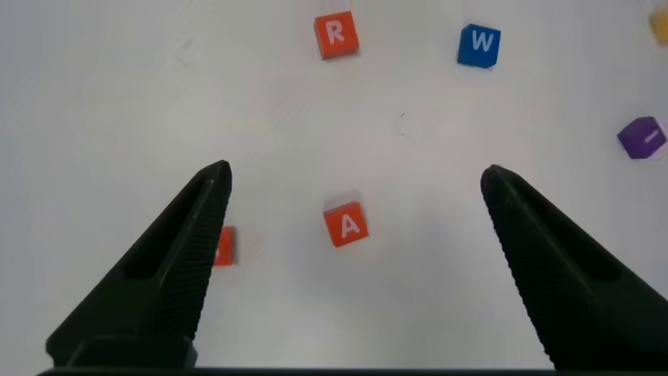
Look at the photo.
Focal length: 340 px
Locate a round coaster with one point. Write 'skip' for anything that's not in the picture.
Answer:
skip
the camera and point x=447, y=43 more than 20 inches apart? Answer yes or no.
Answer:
No
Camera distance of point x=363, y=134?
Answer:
About 11.4 inches
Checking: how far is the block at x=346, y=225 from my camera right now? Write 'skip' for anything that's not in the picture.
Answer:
About 10.8 inches
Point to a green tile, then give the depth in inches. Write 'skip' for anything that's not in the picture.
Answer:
skip
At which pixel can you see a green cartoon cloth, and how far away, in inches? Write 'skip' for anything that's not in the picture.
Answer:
skip
